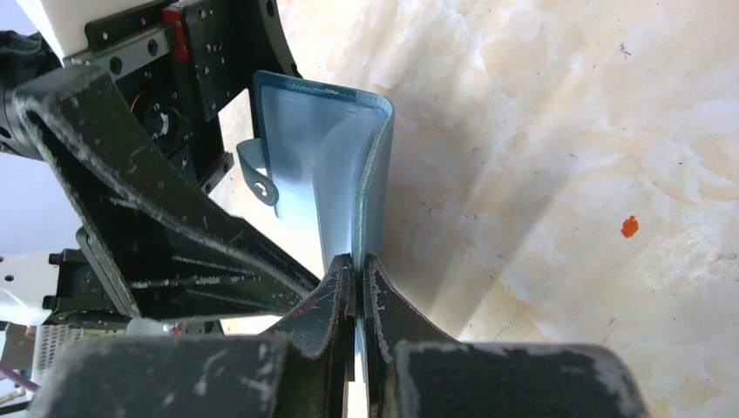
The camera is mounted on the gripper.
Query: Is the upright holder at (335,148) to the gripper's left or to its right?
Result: left
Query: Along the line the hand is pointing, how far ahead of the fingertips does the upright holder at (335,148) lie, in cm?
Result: 6.9
